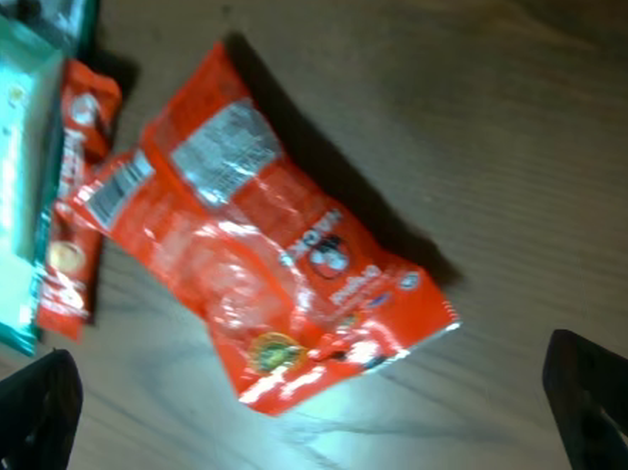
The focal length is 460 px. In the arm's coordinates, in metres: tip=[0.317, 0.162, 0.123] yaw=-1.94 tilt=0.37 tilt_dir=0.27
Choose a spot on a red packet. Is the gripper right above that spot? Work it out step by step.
Red packet: pixel (318, 307)
Spot straight below the gripper: (355, 262)
Error right in the picture ≈ -0.015 m
Error up in the picture ≈ -0.021 m
Picture right, in the arm's axes = (cos(yaw), sin(yaw)) = (cos(-1.94), sin(-1.94)) = (-0.361, -0.933)
Picture up, in the arm's axes = (-sin(yaw), cos(yaw)) = (0.933, -0.361)
Move = error right × picture right + error up × picture up = -0.015 × (-0.361, -0.933) + (-0.021) × (0.933, -0.361) = (-0.014, 0.022) m
Target = tip + move = (0.317, 0.162) + (-0.014, 0.022) = (0.303, 0.184) m
Length of the move = √((-0.014)² + 0.022²) = 0.026 m
Lined up (within 0.02 m)? 0.026 ≥ 0.02, so no
